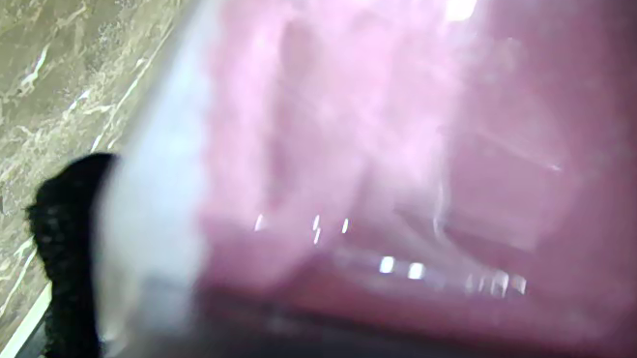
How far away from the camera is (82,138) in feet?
1.405

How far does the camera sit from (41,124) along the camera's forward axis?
371mm

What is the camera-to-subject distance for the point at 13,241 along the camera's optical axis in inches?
16.12

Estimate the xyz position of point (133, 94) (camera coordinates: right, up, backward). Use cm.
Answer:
(-15.0, 7.1, -46.5)

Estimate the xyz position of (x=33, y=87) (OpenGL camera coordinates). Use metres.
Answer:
(-0.169, 0.056, -0.346)

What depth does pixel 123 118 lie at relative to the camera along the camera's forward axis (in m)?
0.469

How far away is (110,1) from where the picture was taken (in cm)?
37.2

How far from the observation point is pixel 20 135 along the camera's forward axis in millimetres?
358

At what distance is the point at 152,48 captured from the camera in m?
0.454

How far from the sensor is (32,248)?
1.449ft

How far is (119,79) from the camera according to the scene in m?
0.434
